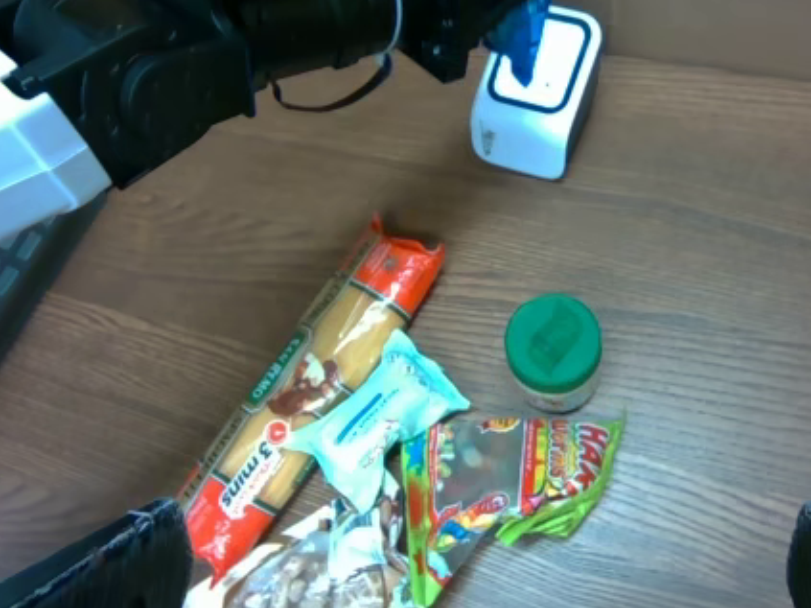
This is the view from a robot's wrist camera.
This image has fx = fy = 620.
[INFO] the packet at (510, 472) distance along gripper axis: 10.3 inches
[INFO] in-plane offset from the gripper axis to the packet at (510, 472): right 0.6 inches; down 8.0 inches
